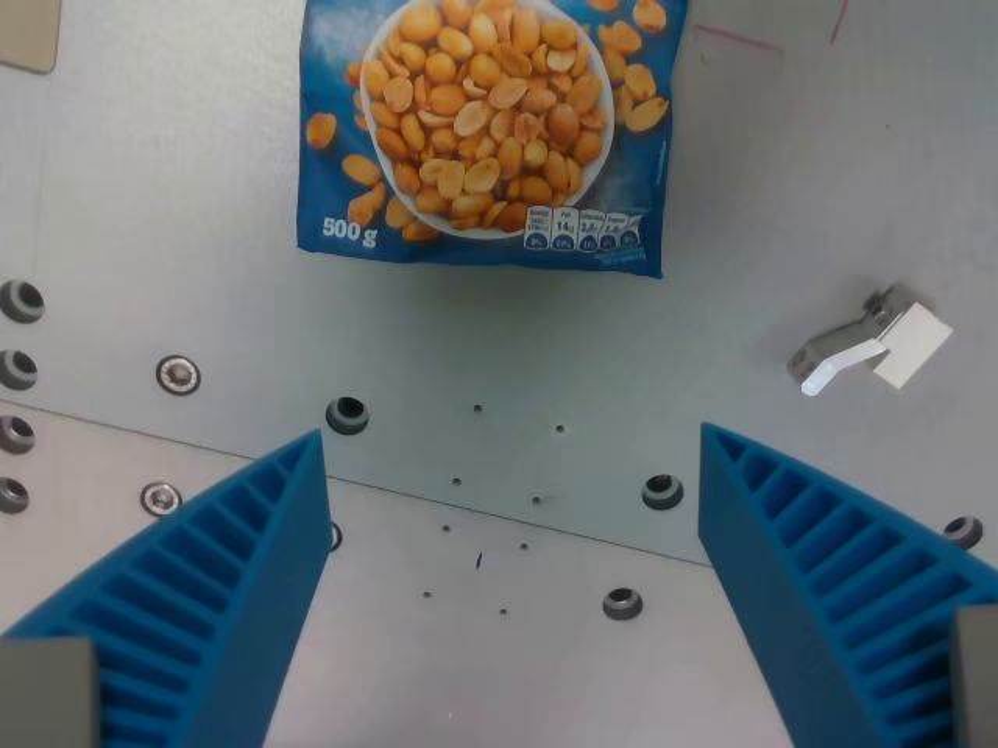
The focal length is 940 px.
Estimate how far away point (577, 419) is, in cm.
41.0
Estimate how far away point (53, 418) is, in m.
0.41
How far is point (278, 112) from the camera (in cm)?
35.4
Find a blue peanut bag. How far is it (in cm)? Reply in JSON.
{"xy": [487, 125], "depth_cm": 32.9}
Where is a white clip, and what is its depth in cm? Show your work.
Position in the image: (867, 346)
Edges: (850, 323), (897, 389)
Apparent size = sqrt((897 - 850)^2 + (389 - 323)^2) = 81 px
Physical size ≈ 3.3 cm
Distance = focal length * physical size / apparent size = 940 * 3.3 / 81 = 38.3 cm
